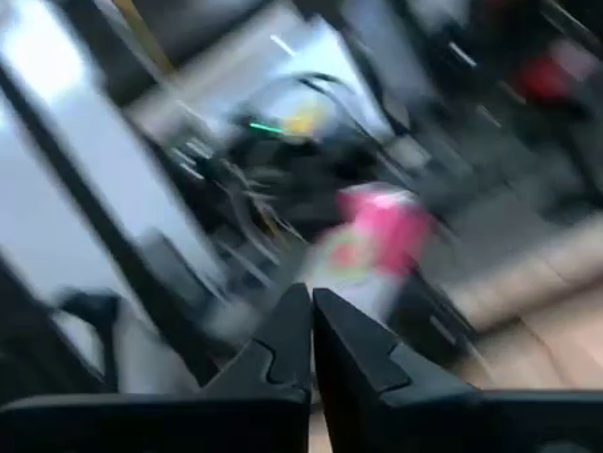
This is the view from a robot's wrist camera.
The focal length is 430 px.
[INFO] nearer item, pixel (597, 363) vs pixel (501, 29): pixel (597, 363)
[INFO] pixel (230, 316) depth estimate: 3.2 m
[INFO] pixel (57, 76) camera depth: 3.1 m
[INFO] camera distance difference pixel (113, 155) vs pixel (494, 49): 0.4 m
